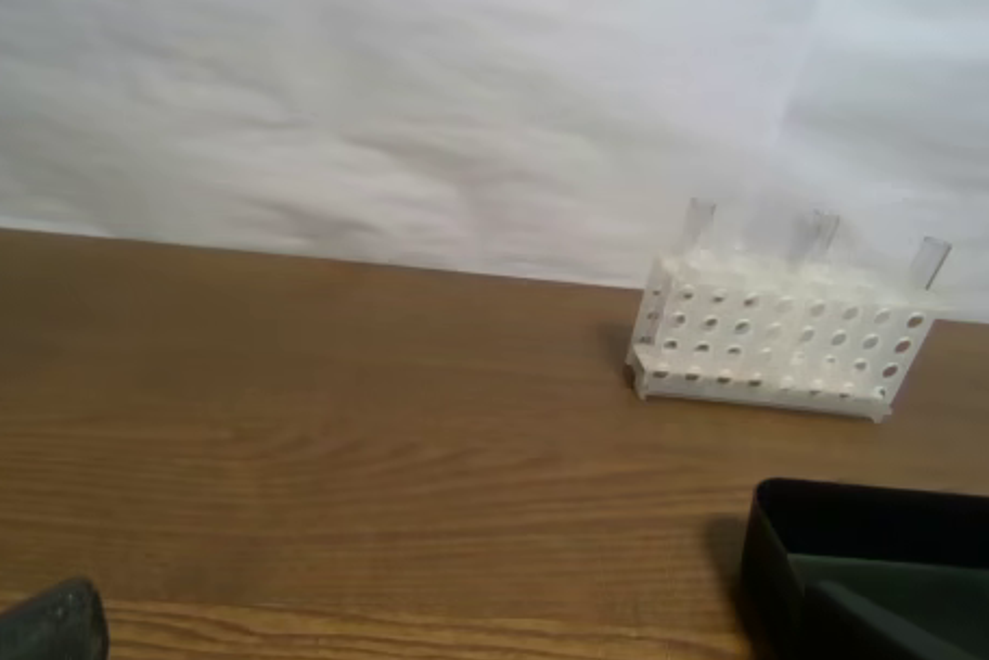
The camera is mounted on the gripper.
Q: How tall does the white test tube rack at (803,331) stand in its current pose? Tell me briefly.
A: Its top is 9.1cm up.
